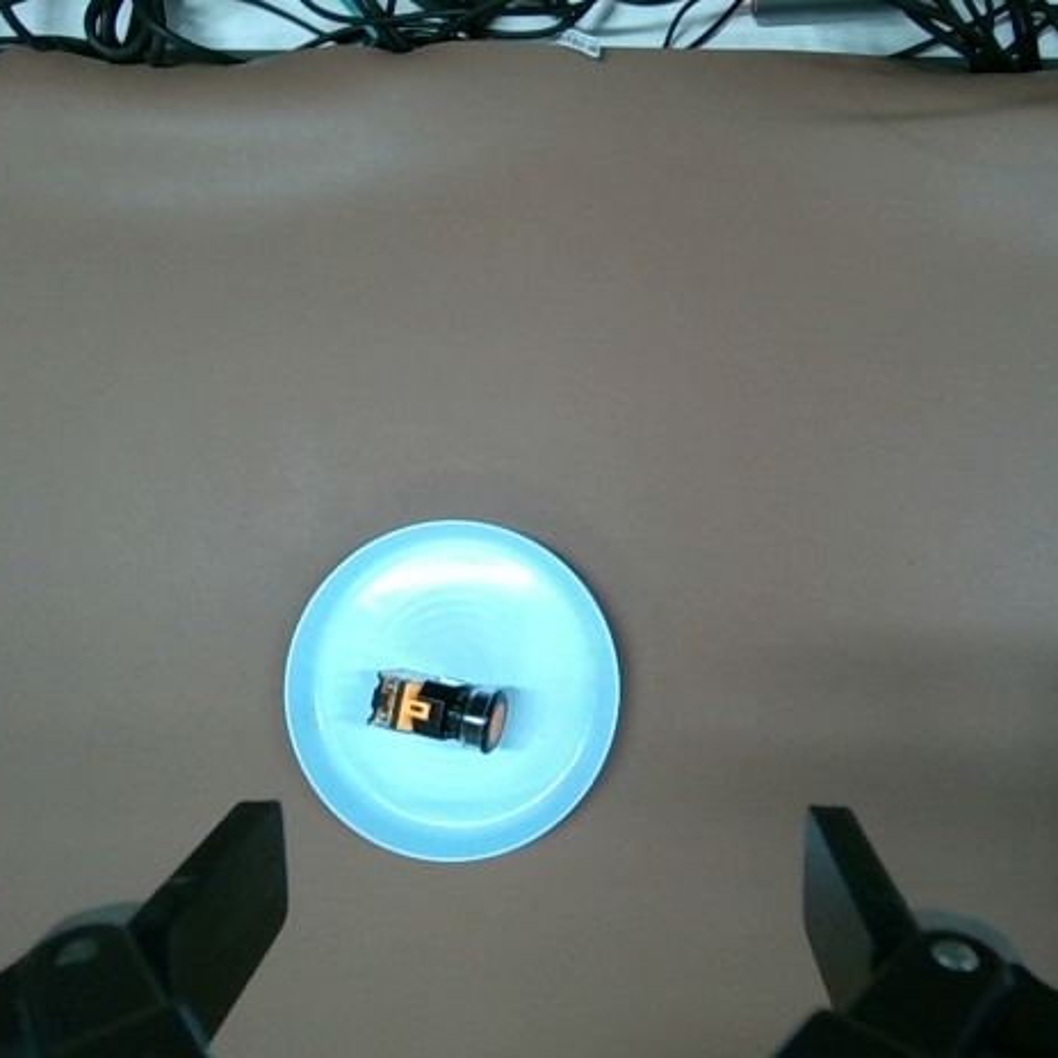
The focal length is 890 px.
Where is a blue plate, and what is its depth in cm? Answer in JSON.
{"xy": [473, 603], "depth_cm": 50.1}
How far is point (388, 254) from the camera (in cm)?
52.5
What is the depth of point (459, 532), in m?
0.49
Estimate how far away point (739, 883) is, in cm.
48.6
